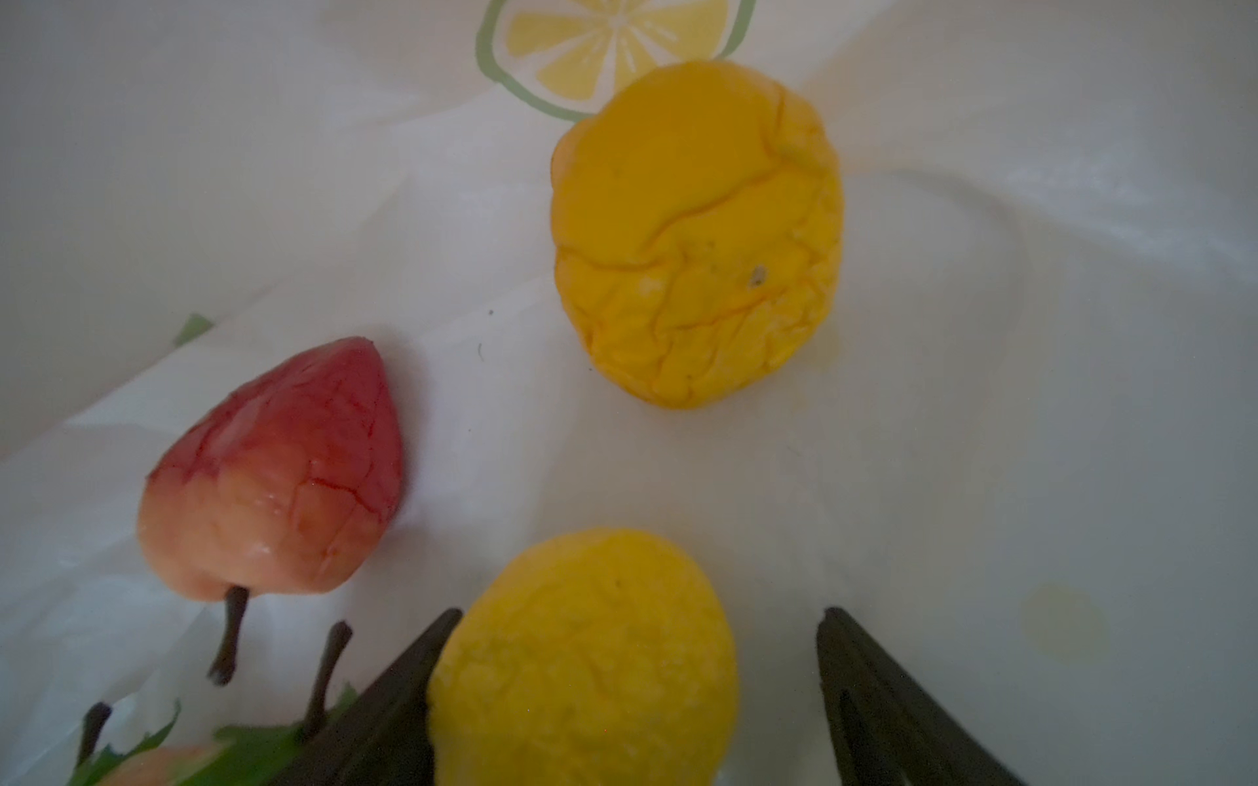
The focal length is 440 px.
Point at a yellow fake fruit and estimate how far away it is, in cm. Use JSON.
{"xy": [539, 680], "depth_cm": 6.8}
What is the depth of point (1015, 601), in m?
0.095
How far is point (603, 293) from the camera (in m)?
0.089
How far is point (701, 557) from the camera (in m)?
0.112
